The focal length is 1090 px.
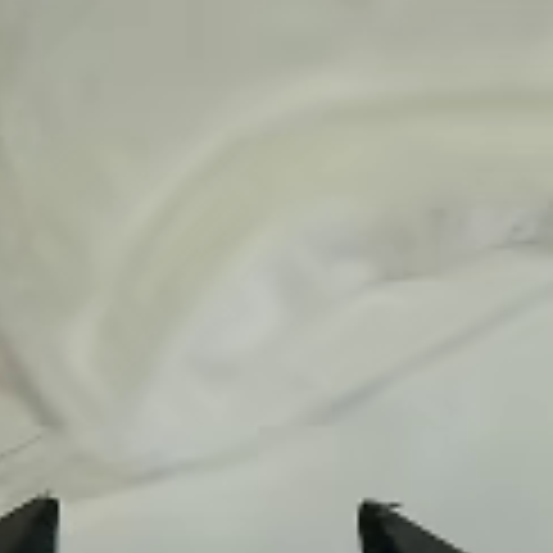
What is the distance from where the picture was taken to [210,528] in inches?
9.45

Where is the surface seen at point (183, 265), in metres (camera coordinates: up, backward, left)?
(0.002, -0.214, 0.018)

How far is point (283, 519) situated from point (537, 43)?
119 millimetres

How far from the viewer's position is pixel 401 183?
0.768ft

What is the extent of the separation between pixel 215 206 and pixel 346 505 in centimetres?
8.7

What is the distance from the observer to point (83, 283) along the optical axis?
0.204 meters

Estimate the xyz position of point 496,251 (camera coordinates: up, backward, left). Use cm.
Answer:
(0.6, -25.5, -5.1)

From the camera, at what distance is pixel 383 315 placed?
0.245 m

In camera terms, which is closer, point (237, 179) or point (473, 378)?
point (237, 179)

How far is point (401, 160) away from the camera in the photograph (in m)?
0.232

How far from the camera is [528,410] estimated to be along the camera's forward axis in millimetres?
281

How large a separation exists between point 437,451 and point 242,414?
60 millimetres

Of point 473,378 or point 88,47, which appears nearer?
point 88,47

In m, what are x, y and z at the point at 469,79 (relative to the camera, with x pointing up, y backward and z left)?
(0.041, -0.234, -0.040)

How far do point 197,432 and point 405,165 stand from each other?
71 mm

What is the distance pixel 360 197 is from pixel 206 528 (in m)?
0.080

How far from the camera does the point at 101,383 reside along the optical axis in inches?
8.41

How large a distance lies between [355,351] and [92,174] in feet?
0.252

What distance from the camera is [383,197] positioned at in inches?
9.18

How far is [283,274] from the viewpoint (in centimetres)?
22.7
